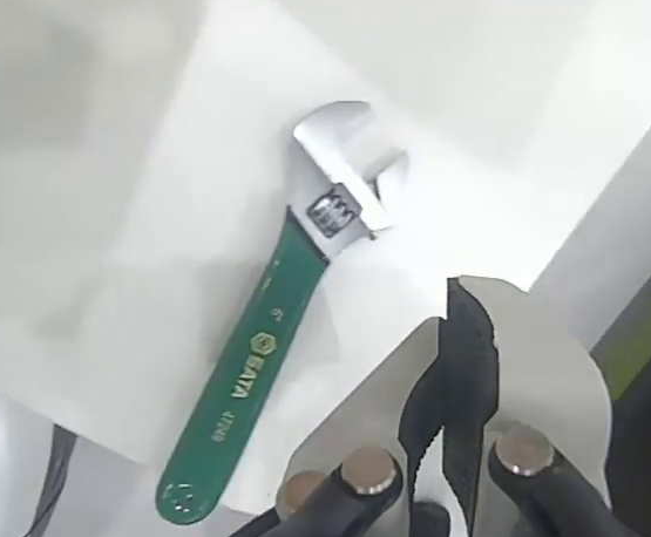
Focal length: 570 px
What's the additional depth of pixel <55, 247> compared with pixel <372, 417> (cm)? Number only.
9.5
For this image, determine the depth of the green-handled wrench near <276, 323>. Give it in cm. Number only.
19.3
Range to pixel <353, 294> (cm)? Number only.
20.2
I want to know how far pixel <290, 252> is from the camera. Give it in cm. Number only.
19.1
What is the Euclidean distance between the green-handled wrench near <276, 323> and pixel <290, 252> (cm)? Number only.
2.4
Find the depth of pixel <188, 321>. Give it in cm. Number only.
20.0
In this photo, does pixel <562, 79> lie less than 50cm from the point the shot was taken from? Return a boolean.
true
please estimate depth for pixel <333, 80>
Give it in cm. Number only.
19.1
